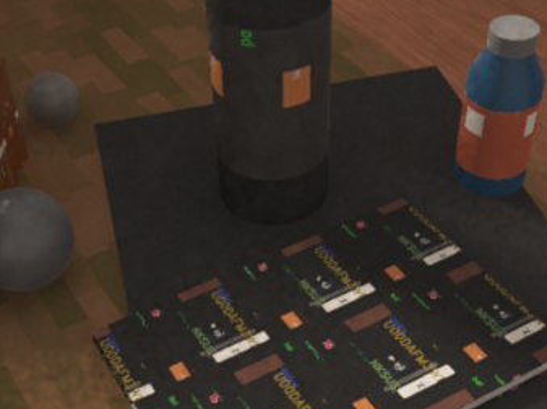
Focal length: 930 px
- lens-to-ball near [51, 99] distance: 70.1 cm.
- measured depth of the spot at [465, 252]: 60.9 cm.
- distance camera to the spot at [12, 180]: 66.4 cm.
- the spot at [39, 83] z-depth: 70.3 cm.
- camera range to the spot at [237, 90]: 56.7 cm.
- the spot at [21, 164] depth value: 68.6 cm.
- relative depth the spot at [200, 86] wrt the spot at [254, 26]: 23.4 cm.
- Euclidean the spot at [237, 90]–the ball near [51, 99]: 20.0 cm.
